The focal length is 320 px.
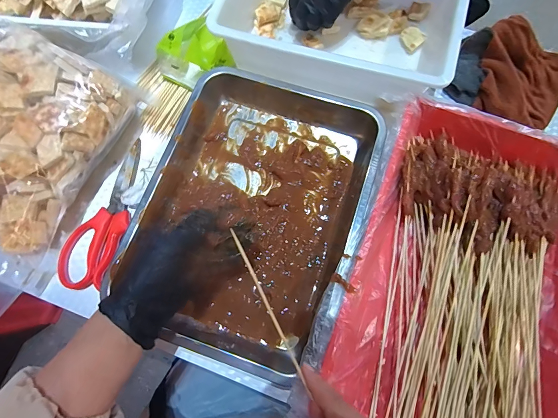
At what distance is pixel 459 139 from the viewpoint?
426mm

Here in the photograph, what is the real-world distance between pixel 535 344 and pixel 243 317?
312 mm

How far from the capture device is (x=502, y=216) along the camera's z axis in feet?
1.148

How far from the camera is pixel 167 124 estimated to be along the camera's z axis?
47.3cm

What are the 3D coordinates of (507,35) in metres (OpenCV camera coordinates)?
(0.315, -0.240, 0.440)

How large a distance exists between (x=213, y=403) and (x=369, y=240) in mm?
307

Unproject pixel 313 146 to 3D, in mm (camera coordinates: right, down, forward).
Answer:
(49, -89, 455)

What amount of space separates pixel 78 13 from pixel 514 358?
2.254ft

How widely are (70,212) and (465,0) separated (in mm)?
595

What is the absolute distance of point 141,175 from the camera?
448 millimetres

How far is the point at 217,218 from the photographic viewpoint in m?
0.332

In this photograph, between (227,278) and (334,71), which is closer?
(227,278)

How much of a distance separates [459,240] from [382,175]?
11.1cm

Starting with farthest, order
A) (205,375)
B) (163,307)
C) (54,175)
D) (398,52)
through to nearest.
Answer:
(398,52) → (205,375) → (54,175) → (163,307)

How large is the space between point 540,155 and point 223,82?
42.8 cm

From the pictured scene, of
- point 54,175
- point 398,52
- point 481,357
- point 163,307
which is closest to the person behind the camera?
point 163,307

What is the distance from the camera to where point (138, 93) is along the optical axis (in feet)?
1.596

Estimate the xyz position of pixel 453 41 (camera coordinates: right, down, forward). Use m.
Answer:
(0.218, -0.210, 0.398)

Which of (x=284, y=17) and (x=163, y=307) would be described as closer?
(x=163, y=307)

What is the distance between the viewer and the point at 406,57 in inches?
19.62

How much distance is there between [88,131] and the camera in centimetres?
39.6

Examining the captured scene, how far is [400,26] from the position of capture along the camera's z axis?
507mm

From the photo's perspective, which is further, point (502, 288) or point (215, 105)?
point (215, 105)
